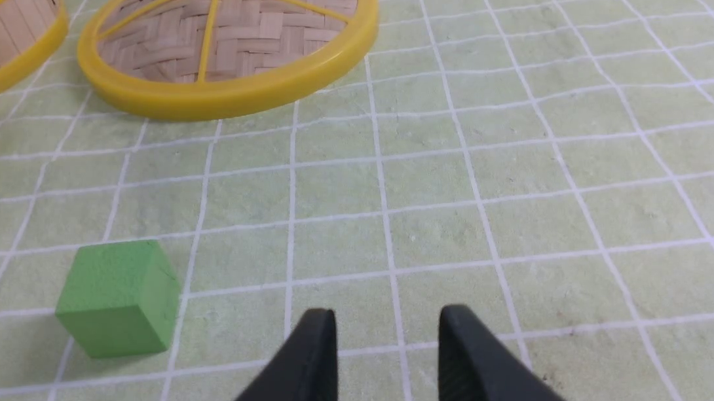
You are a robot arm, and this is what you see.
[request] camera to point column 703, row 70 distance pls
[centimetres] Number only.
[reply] 36.2
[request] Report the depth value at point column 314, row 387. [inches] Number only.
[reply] 3.4
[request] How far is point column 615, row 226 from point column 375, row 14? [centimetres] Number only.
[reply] 23.9
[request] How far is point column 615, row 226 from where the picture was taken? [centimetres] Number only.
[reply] 28.1
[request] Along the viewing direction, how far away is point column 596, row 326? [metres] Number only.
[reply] 0.243
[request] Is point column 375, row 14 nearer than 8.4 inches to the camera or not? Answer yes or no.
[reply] no
